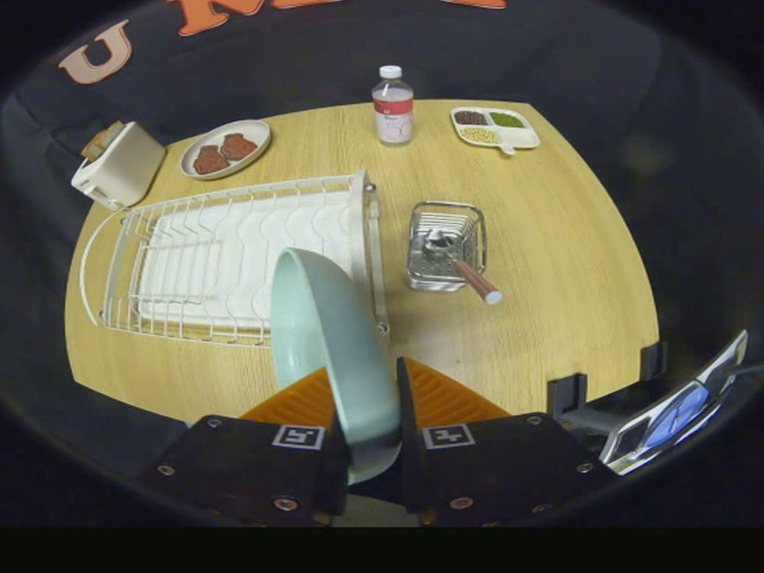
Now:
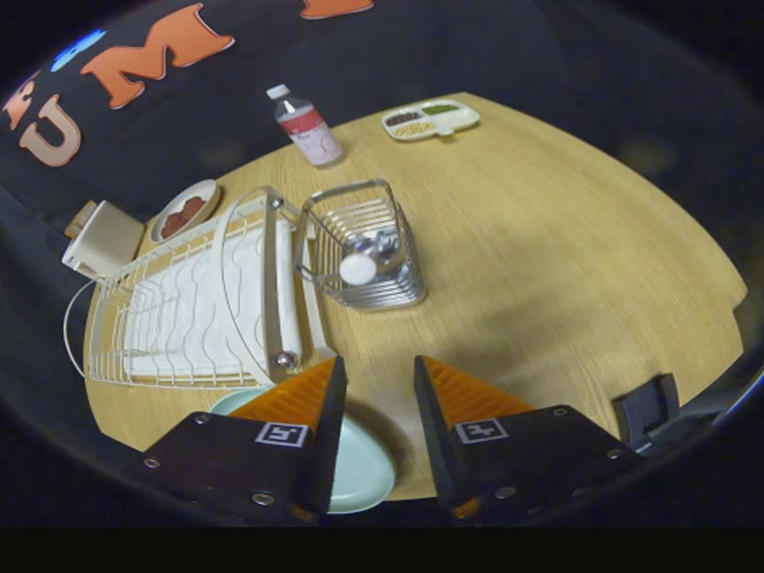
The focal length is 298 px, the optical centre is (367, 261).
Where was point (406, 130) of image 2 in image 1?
[473, 133]
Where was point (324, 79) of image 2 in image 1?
[411, 55]
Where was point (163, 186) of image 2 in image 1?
[196, 113]
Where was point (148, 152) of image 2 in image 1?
[192, 70]
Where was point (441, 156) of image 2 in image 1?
[495, 169]
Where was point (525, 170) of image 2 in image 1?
[555, 212]
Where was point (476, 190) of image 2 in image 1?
[516, 217]
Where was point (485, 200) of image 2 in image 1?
[520, 229]
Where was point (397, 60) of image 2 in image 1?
[482, 56]
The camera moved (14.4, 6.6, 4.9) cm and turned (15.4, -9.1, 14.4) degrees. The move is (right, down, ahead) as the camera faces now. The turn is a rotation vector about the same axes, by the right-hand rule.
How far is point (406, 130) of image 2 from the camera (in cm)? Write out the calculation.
Match in image 1: (473, 133)
Lens distortion: too large to triangulate
Depth ~ 42.6 cm
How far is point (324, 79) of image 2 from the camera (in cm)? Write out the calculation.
Match in image 1: (411, 55)
Lens distortion: too large to triangulate
Depth ~ 50.3 cm
